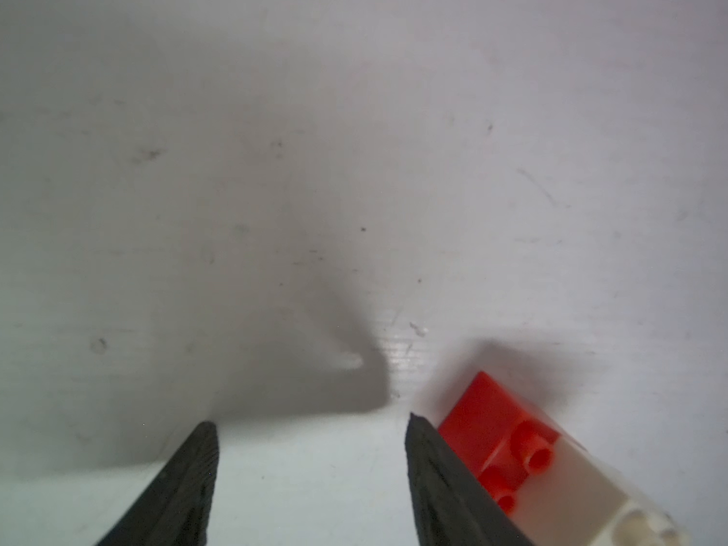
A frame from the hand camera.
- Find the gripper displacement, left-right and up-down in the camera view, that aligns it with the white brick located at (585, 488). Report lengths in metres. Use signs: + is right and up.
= +0.071, -0.003
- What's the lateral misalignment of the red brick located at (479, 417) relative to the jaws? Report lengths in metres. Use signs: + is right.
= +0.050
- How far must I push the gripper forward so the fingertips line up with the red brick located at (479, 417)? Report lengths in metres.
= 0.006
